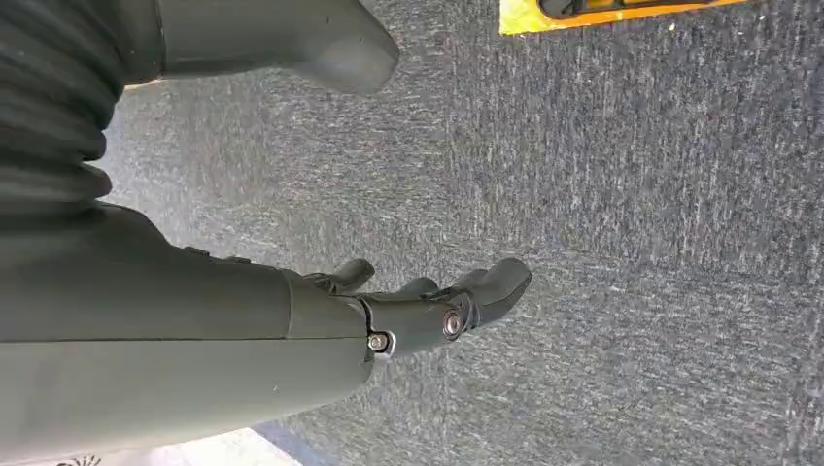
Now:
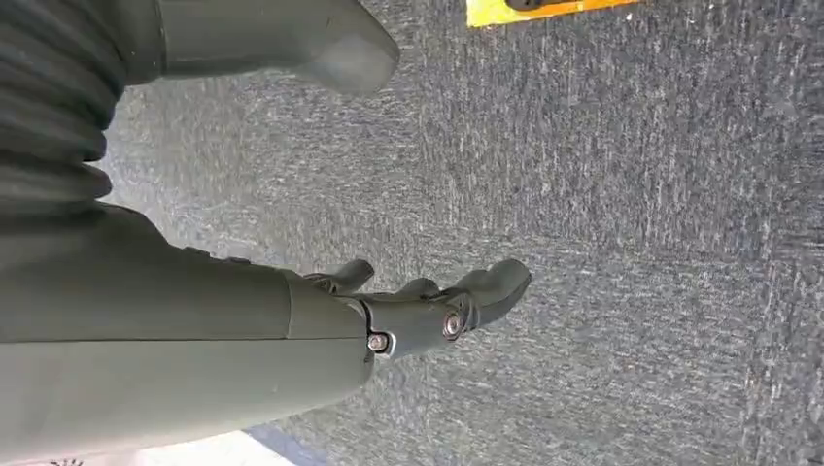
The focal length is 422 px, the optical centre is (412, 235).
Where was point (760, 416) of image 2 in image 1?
[801, 448]
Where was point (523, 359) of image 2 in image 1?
[545, 375]
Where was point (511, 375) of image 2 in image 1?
[533, 390]
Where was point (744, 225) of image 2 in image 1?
[791, 247]
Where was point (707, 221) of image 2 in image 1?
[750, 242]
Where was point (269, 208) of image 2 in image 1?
[291, 211]
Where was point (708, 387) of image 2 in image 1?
[745, 415]
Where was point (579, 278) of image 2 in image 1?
[608, 294]
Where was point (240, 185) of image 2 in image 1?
[262, 188]
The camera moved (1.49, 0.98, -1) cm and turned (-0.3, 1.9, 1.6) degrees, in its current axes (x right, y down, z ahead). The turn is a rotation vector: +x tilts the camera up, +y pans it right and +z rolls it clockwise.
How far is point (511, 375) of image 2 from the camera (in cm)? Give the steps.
Same point in image 1: (533, 390)
Lens distortion: small
With the camera's turn undone = (533, 390) rotated by (0.3, -1.9, -1.6) degrees = (522, 383)
Shift in x = 522 - 511 = 11 px
Pixels from centre = 522 - 412 = 110 px
Depth = (focal length * move right - pixels from centre * move ahead) / shift = (422 * 1.49 - 110 * (-1)) / 11 = (628.78 - (-110)) / 11 = 738.78 / 11 = 67.2 cm
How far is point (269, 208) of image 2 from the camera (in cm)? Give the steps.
Same point in image 1: (291, 211)
Lens distortion: small
With the camera's turn undone = (291, 211) rotated by (0.3, -1.9, -1.6) degrees = (275, 212)
Shift in x = 275 - 269 = 6 px, too small to triangulate
Depth ≈ 91.3 cm
